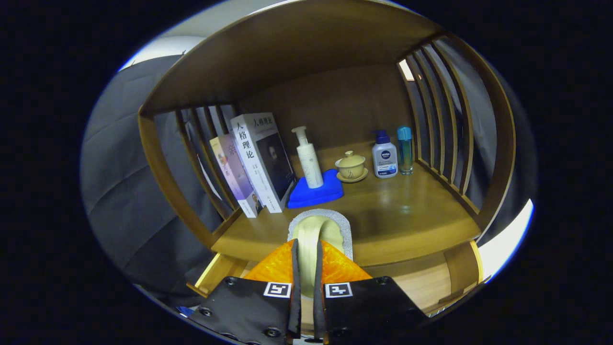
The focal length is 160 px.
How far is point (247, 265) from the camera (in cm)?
33.3
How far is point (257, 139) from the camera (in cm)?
31.3
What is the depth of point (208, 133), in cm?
33.0
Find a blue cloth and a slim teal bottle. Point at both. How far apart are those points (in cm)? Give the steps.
Blue cloth: at (305, 197), depth ~ 36.4 cm
Slim teal bottle: at (405, 164), depth ~ 36.0 cm
Offset in the image plane ~ 27.8 cm
Depth offset = 36.4 - 36.0 = 0.4 cm
Straight-line distance = sqrt(offset in the image plane**2 + depth offset**2) = sqrt(27.8**2 + 0.4**2) = 27.8 cm
